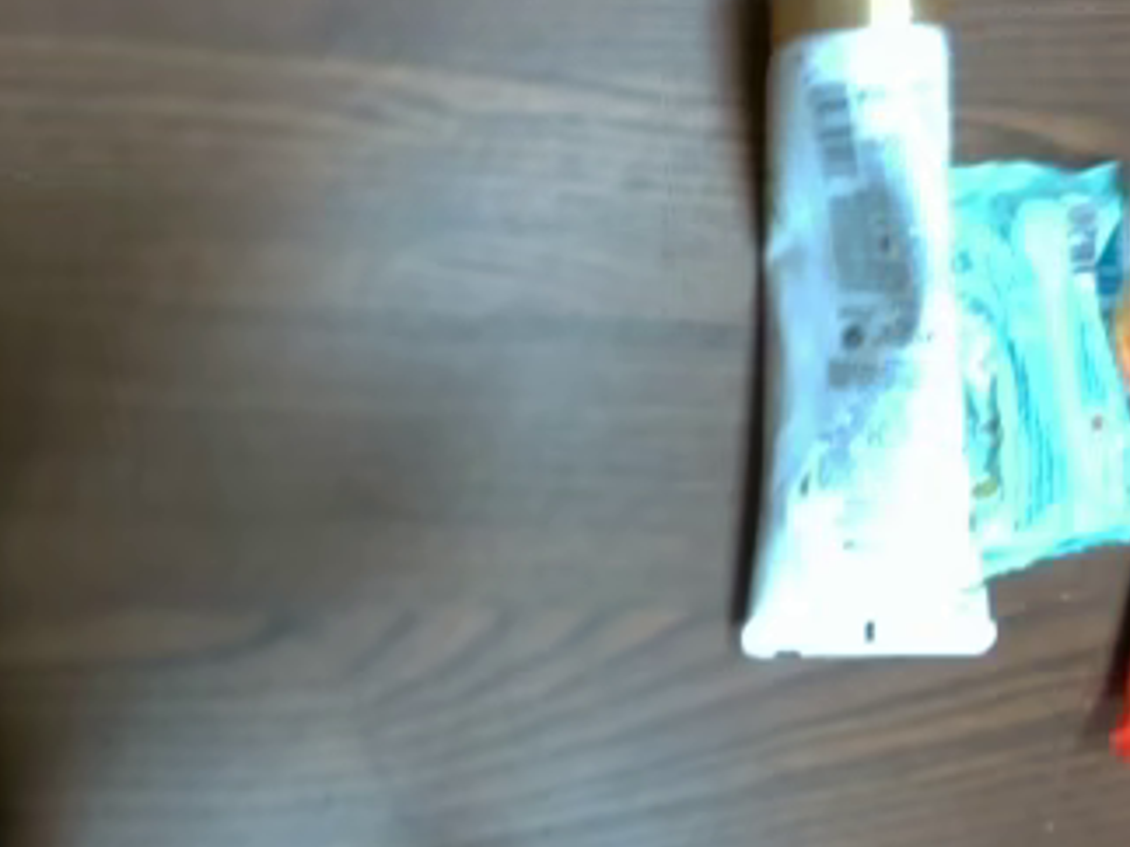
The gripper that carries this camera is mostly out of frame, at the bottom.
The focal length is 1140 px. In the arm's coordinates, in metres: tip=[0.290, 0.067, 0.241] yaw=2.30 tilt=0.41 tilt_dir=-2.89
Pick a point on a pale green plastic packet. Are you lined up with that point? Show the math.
Pale green plastic packet: pixel (1058, 463)
Going straight down, the gripper lands at: (387, 443)
Gap right in the picture ≈ 0.201 m
Gap up in the picture ≈ -0.005 m
Picture right, in the arm's axes = (cos(yaw), sin(yaw)) = (cos(2.30), sin(2.30)) = (-0.666, 0.746)
Picture up, in the arm's axes = (-sin(yaw), cos(yaw)) = (-0.746, -0.666)
Move = gap right · picture right + gap up · picture up = 0.201 · (-0.666, 0.746) + (-0.005) · (-0.746, -0.666) = (-0.130, 0.153) m
New position = tip + move = (0.290, 0.067) + (-0.130, 0.153) = (0.160, 0.220) m
Distance to move = √((-0.130)² + 0.153²) = 0.201 m
Lined up (within 0.02 m)? 0.201 ≥ 0.02, so no
